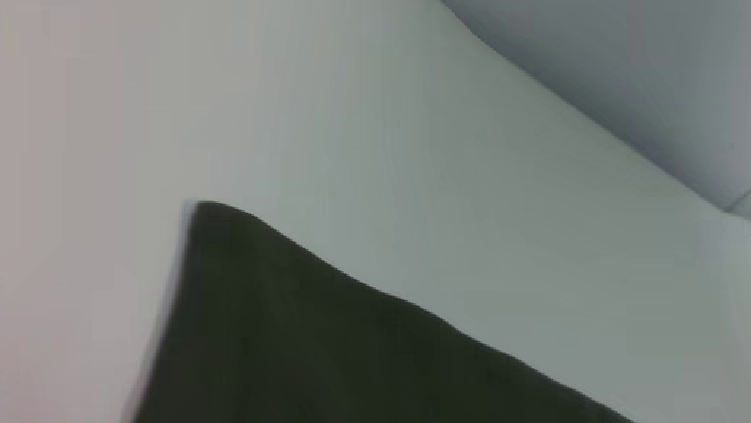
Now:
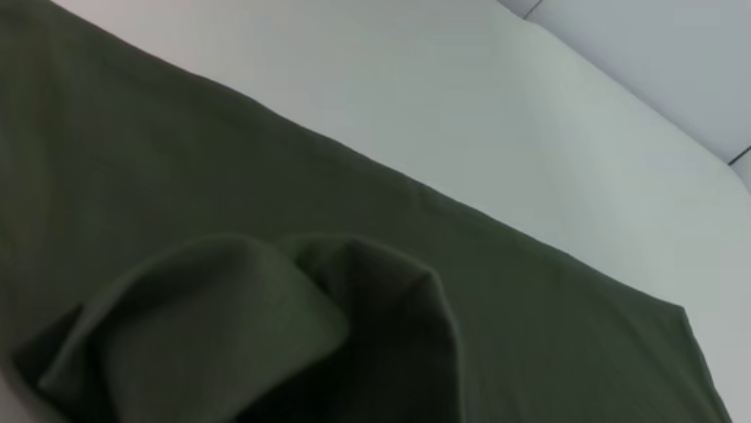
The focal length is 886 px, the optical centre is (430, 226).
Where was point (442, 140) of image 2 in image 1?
[629, 354]
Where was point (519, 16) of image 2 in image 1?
[721, 209]
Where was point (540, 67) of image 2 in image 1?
[744, 266]
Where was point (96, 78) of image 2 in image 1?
[287, 301]
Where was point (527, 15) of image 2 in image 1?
[730, 207]
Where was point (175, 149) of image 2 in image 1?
[352, 374]
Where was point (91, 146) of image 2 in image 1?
[272, 374]
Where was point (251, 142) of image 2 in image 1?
[427, 363]
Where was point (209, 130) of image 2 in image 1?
[387, 352]
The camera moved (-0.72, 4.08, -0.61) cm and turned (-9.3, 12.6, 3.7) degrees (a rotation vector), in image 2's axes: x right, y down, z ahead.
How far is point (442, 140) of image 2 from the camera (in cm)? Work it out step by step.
Match in image 1: (629, 354)
Lens distortion: small
With the camera's turn undone = (629, 354) rotated by (9.3, -12.6, -3.7) degrees = (433, 201)
Parallax in y = 201 − 140 = 61 px
Pixels from centre = 201 − 226 = -25 px
Depth = (focal length × move down − pixels from centre × move ahead) / parallax = (886 × 4.08 − (-25) × (-0.61)) / 61 = (3614.88 − 15.25) / 61 = 3599.63 / 61 = 59.0 cm
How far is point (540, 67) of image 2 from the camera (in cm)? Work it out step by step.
Match in image 1: (744, 266)
Lens distortion: small
With the camera's turn undone = (744, 266) rotated by (9.3, -12.6, -3.7) degrees = (536, 109)
Parallax in y = 109 − 67 = 42 px
Pixels from centre = 109 − 226 = -117 px
Depth = (focal length × move down − pixels from centre × move ahead) / parallax = (886 × 4.08 − (-117) × (-0.61)) / 42 = (3614.88 − 71.37) / 42 = 3543.51 / 42 = 84.4 cm
